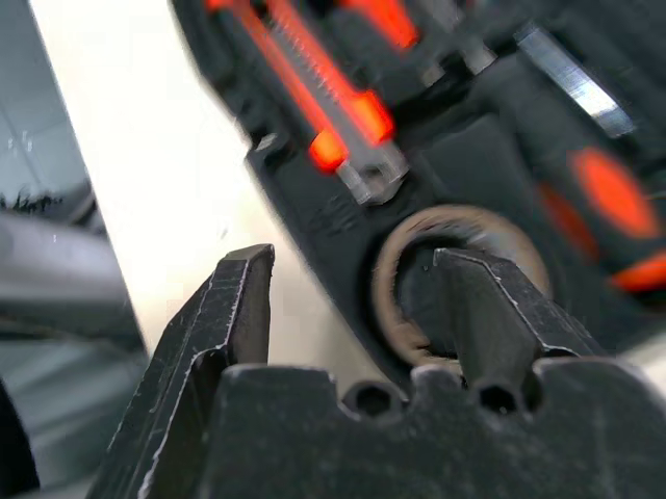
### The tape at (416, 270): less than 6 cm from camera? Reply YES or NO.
NO

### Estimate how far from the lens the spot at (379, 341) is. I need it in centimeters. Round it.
12 cm

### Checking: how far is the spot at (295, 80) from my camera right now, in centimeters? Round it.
16 cm

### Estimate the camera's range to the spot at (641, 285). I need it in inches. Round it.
5 in

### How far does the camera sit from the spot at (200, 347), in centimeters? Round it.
6 cm

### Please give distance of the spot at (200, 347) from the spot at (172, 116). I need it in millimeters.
145 mm

